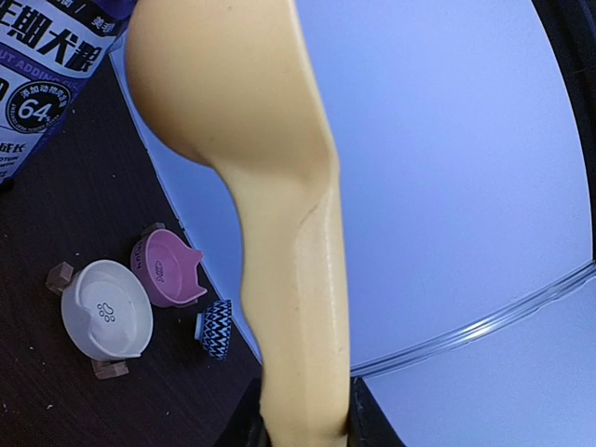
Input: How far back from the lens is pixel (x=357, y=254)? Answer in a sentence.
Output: Pixel (x=357, y=254) sits about 66.4 cm away.
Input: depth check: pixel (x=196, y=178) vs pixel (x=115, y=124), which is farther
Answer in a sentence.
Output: Pixel (x=196, y=178) is deeper.
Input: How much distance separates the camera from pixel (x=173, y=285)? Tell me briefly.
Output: About 50.0 cm.
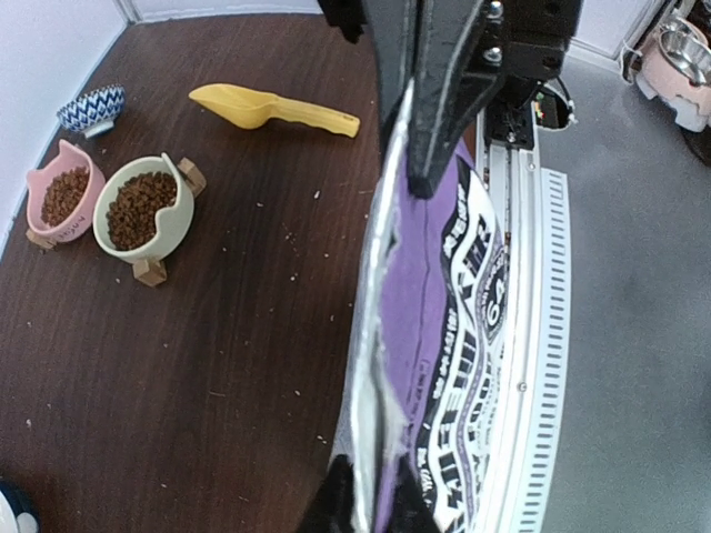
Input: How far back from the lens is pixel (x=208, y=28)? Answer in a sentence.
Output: Pixel (x=208, y=28) sits about 53.2 cm away.
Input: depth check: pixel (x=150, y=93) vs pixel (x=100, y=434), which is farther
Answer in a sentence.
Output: Pixel (x=150, y=93) is deeper.
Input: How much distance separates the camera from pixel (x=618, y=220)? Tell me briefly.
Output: About 41.9 cm.
